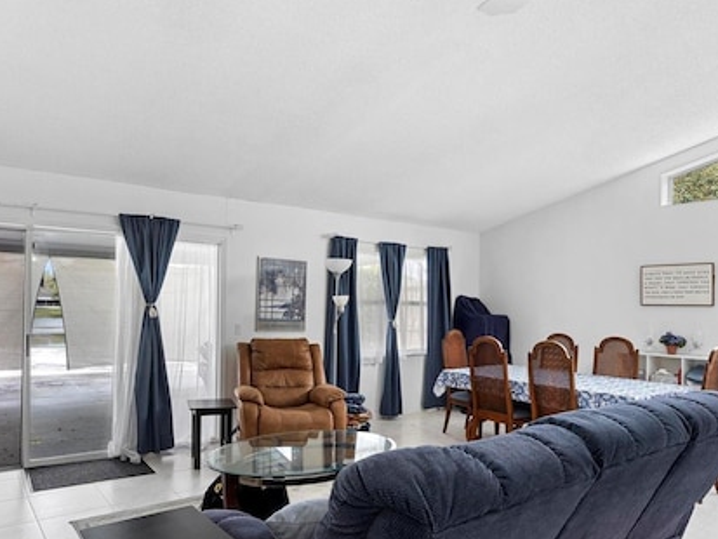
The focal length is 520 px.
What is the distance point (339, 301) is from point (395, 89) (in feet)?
7.58

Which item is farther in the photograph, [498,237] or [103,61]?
[498,237]

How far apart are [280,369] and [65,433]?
78.9 inches

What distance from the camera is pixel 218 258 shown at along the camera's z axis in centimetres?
471

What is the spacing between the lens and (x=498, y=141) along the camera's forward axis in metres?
4.59

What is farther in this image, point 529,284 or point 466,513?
point 529,284

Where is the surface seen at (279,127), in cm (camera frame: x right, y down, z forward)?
(-59, -100, 375)

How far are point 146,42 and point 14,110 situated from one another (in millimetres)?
1038

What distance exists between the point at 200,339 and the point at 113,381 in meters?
0.83

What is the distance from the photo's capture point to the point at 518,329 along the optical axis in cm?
678

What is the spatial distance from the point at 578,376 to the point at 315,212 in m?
2.83

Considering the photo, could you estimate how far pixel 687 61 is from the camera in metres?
3.96

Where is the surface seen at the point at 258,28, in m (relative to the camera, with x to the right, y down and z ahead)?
(-0.53, -1.23, 2.72)

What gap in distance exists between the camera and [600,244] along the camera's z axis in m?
6.14

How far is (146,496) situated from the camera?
10.6 ft

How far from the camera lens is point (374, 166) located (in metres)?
4.63

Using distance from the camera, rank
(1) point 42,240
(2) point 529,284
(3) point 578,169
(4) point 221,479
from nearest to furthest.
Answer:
1. (4) point 221,479
2. (1) point 42,240
3. (3) point 578,169
4. (2) point 529,284

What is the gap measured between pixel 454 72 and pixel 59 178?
2.95m

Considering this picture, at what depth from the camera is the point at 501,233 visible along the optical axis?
276 inches

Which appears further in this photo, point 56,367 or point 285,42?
point 56,367

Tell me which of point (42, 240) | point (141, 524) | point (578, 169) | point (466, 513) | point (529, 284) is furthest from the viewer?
point (529, 284)

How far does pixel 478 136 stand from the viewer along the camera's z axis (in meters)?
4.42

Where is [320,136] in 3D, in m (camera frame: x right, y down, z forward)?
(-0.31, -0.98, 3.96)
